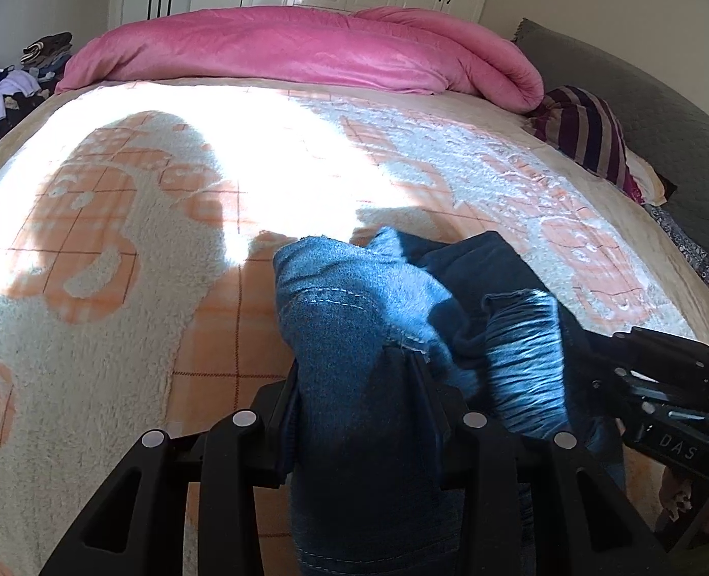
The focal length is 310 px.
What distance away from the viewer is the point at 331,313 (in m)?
0.121

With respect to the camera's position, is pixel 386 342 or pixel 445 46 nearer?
pixel 386 342

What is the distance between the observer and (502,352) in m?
0.120

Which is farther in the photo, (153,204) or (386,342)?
(153,204)

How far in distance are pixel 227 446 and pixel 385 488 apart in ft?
0.171

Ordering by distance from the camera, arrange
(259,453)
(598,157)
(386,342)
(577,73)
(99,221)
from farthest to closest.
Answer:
1. (577,73)
2. (598,157)
3. (99,221)
4. (386,342)
5. (259,453)

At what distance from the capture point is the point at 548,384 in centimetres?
11.1

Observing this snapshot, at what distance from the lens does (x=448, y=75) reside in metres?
0.794

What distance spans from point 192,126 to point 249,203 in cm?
19.2

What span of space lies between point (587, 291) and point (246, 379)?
0.331 metres

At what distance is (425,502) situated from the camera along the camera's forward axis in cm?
8.3

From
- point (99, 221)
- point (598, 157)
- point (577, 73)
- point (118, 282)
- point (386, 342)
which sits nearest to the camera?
point (386, 342)

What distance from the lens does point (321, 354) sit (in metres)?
0.108

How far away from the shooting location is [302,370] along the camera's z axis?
0.105 metres

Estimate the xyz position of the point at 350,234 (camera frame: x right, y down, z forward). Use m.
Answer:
(-0.003, -0.041, 0.238)

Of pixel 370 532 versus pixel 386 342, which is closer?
pixel 370 532

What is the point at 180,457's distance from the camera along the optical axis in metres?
0.065

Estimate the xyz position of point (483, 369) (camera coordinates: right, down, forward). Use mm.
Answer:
(56, 36, 124)

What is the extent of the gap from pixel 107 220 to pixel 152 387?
152 millimetres

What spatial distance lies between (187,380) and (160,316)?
44 millimetres

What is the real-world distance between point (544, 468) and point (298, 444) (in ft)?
0.242

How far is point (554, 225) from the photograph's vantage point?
0.345 meters

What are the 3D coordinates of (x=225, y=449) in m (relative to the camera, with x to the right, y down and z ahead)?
(-0.031, 0.039, 0.064)
